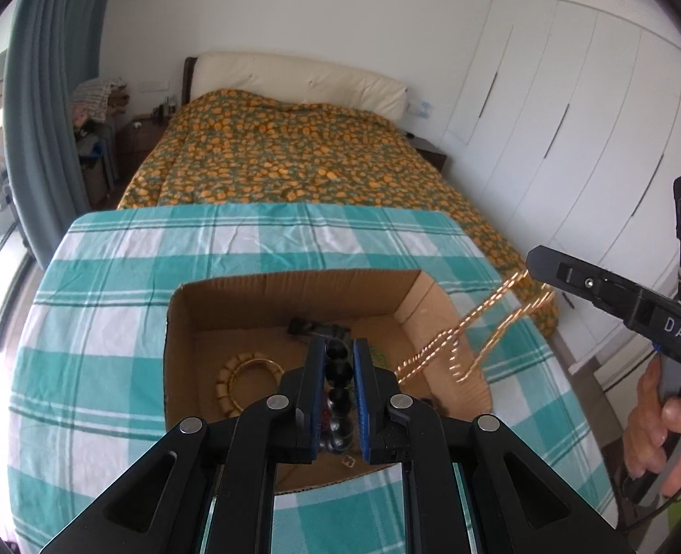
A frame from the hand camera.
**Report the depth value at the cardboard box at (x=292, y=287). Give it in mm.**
The cardboard box at (x=292, y=287) sits 298 mm from the camera.

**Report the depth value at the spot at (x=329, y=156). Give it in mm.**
The spot at (x=329, y=156) sits 1501 mm from the camera.

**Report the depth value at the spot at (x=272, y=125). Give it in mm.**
The spot at (x=272, y=125) sits 1563 mm from the camera.

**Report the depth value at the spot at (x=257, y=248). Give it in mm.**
The spot at (x=257, y=248) sits 438 mm from the camera.

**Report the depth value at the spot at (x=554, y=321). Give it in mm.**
The spot at (x=554, y=321) sits 1006 mm from the camera.

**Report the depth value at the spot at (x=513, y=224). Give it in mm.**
The spot at (x=513, y=224) sits 1889 mm from the camera.

